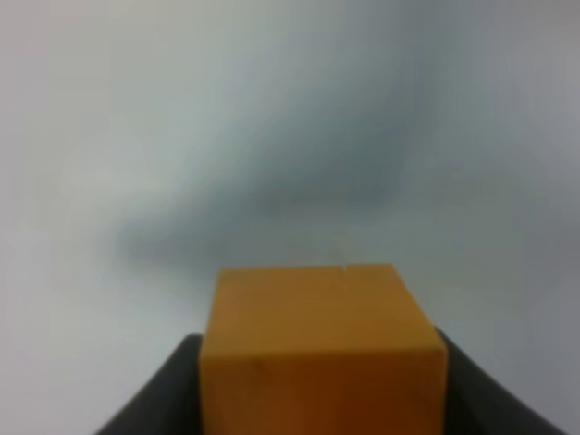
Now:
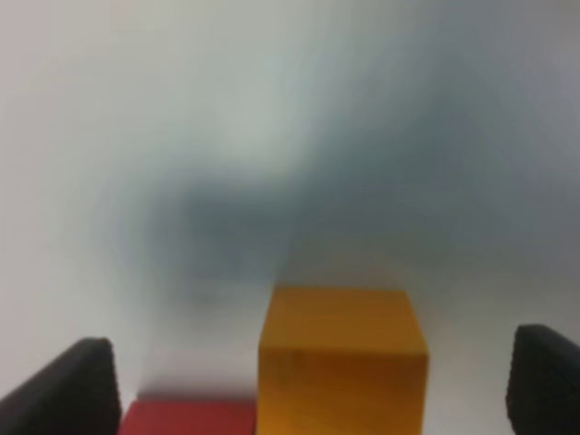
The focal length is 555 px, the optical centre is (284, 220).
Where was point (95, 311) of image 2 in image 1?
out of view
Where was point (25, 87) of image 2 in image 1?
out of view
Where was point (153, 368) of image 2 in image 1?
out of view
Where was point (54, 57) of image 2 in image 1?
out of view
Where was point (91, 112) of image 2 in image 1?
out of view
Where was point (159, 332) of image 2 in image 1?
out of view
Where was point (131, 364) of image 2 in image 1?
out of view
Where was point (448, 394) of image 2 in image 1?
out of view
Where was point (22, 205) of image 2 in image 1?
out of view
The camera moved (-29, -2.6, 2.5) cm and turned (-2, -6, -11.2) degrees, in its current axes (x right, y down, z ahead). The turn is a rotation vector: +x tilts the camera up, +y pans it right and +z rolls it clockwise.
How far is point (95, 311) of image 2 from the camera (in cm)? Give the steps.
In image 1: out of view, so can't triangulate
Depth by eye ~ 17.0 cm
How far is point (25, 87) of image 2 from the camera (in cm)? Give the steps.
In image 1: out of view, so can't triangulate
Depth by eye ~ 15.8 cm
